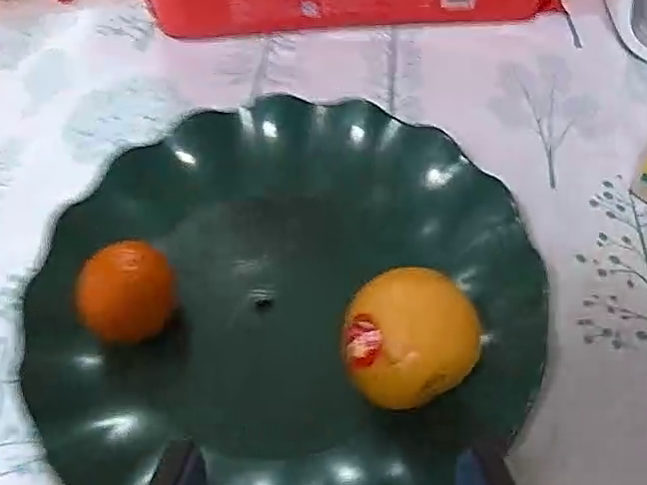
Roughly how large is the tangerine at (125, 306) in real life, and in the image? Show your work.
Actual size ≈ 4.5 cm
Edge pixels: (117, 242), (131, 344)
Apparent size = sqrt((131 - 117)^2 + (344 - 242)^2) = 103 px
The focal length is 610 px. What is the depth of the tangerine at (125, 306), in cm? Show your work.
Distance = focal length * actual size / apparent size = 610 * 4.5 / 103 = 26.7 cm
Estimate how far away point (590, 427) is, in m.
0.245
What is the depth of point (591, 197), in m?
0.307
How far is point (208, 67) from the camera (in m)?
0.383
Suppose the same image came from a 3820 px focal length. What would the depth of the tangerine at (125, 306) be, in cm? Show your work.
Distance = focal length * actual size / apparent size = 3820 * 4.5 / 103 = 166.9 cm
